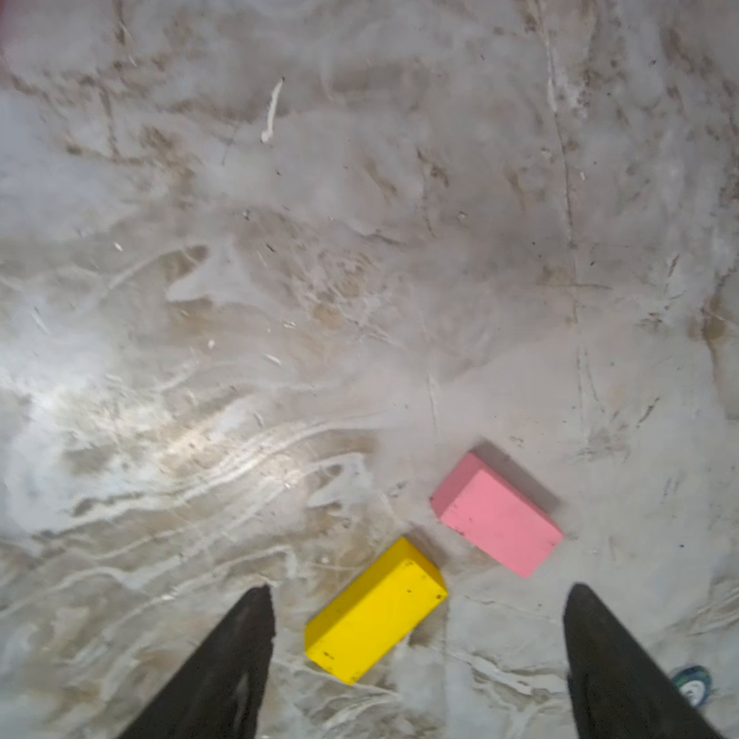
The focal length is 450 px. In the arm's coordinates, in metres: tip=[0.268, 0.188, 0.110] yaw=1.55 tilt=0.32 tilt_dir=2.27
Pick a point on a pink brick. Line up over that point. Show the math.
Pink brick: pixel (479, 505)
Going straight down, the gripper lands at: (366, 426)
Offset right in the image ~ 0.047 m
Offset up in the image ~ -0.034 m
Image right, in the arm's axes = (cos(yaw), sin(yaw)) = (cos(1.55), sin(1.55)) = (0.021, 1.000)
Image up, in the arm's axes = (-sin(yaw), cos(yaw)) = (-1.000, 0.021)
Move = offset right * image right + offset up * image up = 0.047 * (0.021, 1.000) + (-0.034) * (-1.000, 0.021) = (0.035, 0.046) m
Goal = tip + move = (0.268, 0.188) + (0.035, 0.046) = (0.303, 0.234) m
Distance to move = sqrt(0.035**2 + 0.046**2) = 0.058 m
Lined up before the move (within 0.02 m)? 0.058 >= 0.02, so no
